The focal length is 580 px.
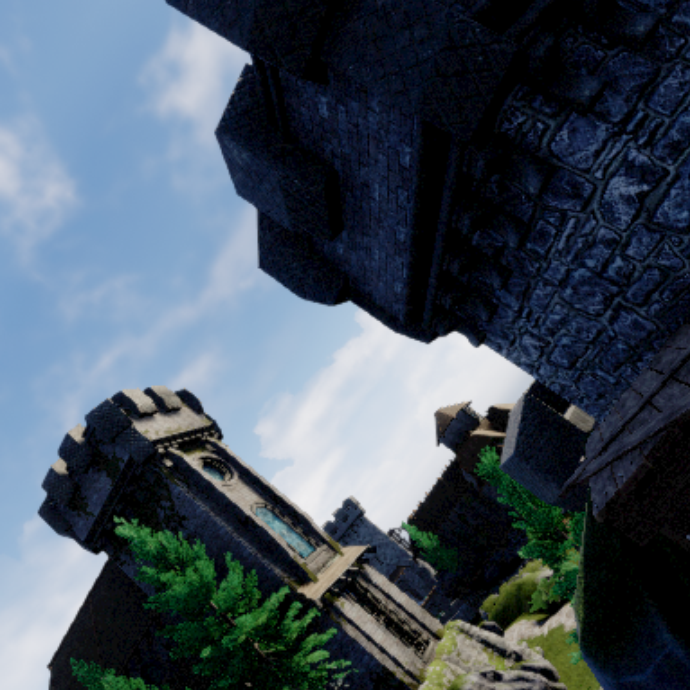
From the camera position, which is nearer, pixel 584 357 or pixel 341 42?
pixel 341 42

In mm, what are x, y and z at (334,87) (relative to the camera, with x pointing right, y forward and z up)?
(-115, 6482, 2796)

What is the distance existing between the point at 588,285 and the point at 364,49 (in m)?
3.63

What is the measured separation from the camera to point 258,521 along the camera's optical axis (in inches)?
1086

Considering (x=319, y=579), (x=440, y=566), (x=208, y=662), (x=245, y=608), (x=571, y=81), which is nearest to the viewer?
(x=571, y=81)

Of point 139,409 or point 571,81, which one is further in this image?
point 139,409

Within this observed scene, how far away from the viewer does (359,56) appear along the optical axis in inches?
230

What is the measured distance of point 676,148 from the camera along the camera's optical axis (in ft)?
17.6

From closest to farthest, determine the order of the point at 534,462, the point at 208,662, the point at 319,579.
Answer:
the point at 534,462 → the point at 208,662 → the point at 319,579

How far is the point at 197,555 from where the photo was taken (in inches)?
836

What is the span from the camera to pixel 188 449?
3089cm

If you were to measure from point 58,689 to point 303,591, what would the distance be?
64.3ft

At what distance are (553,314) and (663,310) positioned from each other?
63.6 inches

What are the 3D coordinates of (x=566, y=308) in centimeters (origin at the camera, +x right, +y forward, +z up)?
(289, 753, 45)

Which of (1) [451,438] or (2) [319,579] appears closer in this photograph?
(2) [319,579]

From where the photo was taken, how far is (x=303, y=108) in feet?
23.7

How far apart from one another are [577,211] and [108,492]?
1100 inches

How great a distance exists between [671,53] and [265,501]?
28.1 meters

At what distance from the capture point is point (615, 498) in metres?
3.92

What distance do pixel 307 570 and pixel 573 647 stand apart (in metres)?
13.5

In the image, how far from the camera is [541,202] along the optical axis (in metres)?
6.38

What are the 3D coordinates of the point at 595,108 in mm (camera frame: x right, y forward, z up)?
(2383, 5598, 2227)

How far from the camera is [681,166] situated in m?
5.28
